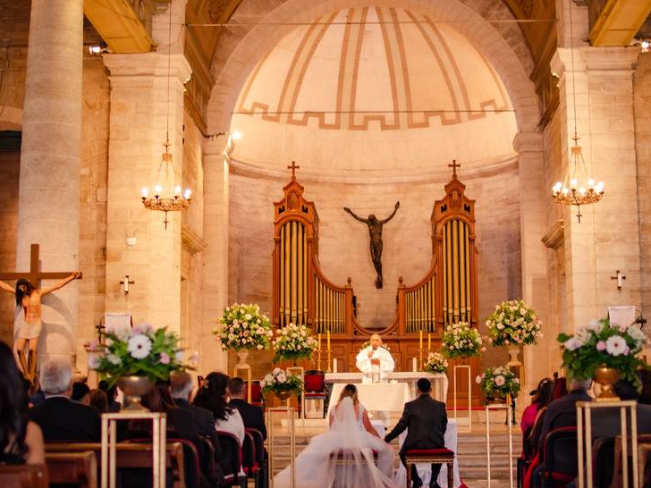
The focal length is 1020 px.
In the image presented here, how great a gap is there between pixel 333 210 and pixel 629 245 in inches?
424

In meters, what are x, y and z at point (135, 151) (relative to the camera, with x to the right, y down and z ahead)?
(-2.98, -1.45, 16.13)

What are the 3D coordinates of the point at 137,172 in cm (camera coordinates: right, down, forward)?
(-294, -113, 1607)

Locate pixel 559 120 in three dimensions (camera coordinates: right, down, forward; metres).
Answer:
(4.00, -2.12, 17.39)

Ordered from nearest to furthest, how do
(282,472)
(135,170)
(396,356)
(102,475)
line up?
(102,475) → (282,472) → (135,170) → (396,356)

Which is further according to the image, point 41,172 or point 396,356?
point 396,356

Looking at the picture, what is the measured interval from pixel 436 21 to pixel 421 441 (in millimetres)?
11879

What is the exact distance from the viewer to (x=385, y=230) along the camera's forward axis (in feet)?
81.8

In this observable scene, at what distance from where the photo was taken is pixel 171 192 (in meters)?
15.3

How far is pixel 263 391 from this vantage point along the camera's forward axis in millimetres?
12543

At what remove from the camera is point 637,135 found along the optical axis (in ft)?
51.0

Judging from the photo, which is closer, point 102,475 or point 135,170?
point 102,475

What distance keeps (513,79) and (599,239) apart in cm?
579

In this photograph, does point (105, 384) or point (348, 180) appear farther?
point (348, 180)

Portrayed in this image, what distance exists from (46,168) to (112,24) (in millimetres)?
4587

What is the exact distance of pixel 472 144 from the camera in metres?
24.5

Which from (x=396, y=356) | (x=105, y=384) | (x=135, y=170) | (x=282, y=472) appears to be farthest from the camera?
(x=396, y=356)

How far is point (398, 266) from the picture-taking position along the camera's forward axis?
81.6 ft

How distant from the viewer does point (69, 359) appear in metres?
10.4

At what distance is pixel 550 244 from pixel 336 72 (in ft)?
27.4

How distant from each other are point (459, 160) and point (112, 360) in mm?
19380

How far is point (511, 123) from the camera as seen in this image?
2353 centimetres

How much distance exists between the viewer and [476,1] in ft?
66.6
